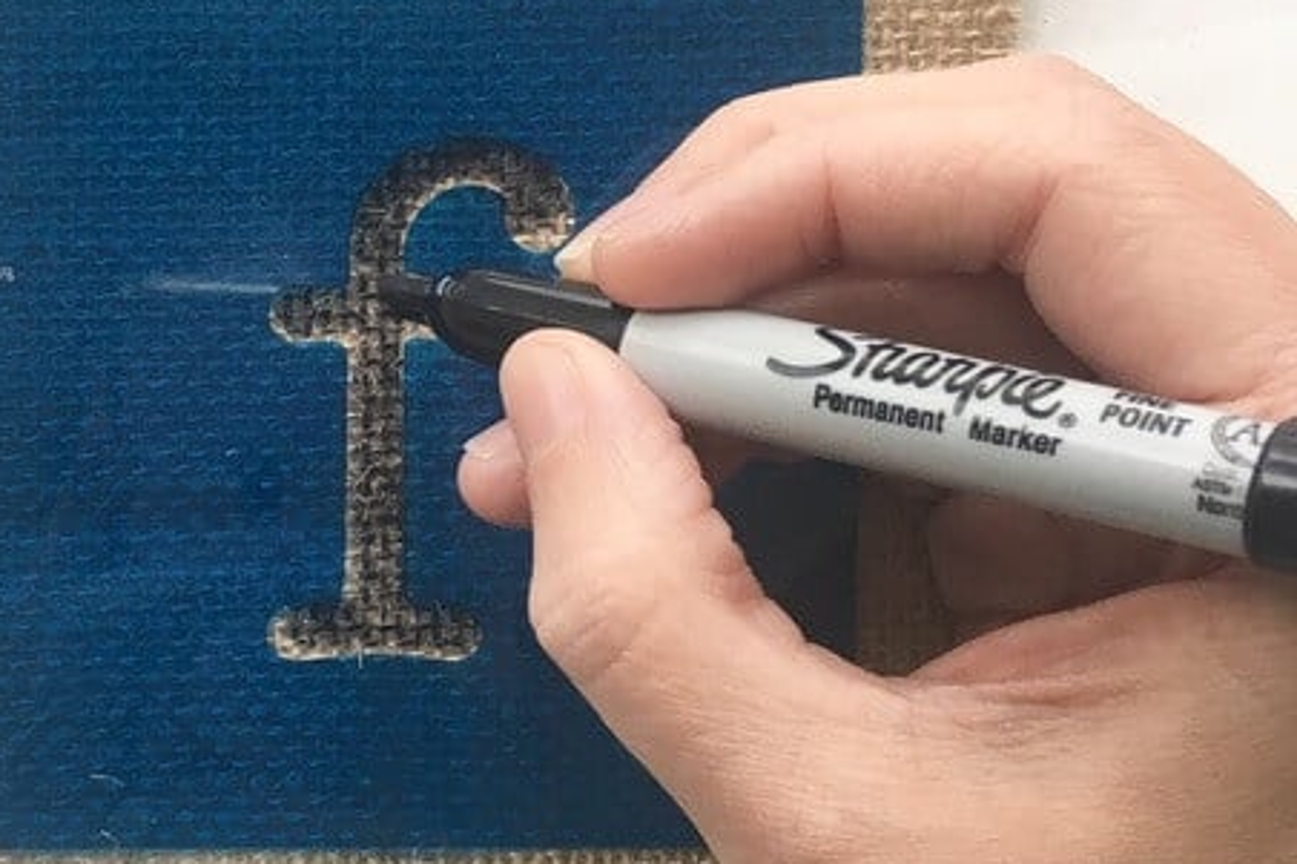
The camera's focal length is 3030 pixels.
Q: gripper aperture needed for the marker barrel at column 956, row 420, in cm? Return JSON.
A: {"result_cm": 1.2}
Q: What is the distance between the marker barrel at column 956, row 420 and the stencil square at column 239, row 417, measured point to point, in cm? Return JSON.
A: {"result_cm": 8.2}
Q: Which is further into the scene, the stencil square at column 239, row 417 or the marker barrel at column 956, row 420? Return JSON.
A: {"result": "stencil square"}
